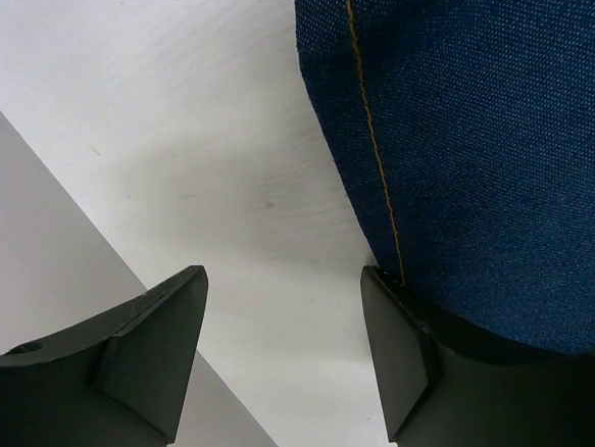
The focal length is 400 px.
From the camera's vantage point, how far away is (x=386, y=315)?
0.109m

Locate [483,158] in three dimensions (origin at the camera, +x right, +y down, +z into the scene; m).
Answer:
(0.049, -0.017, 0.104)

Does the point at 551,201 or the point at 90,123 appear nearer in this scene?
the point at 551,201

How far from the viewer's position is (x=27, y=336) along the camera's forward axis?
0.250m

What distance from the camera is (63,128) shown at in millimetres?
162

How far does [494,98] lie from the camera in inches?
3.74

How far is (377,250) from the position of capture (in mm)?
137

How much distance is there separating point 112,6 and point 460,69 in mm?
105

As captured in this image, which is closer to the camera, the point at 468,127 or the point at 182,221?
the point at 468,127

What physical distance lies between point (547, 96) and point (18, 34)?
17.0 centimetres

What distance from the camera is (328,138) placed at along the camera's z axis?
0.120 m

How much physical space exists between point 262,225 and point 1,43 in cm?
11.8

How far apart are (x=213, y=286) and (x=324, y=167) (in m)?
0.091

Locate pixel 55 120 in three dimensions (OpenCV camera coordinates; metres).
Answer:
(-0.099, -0.042, 0.161)

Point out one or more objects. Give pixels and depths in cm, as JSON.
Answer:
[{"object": "trousers", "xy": [486, 164], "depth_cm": 10.5}]

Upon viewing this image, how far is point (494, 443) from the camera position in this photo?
2.23 inches

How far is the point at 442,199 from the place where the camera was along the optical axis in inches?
4.51

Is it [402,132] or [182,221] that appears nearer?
[402,132]
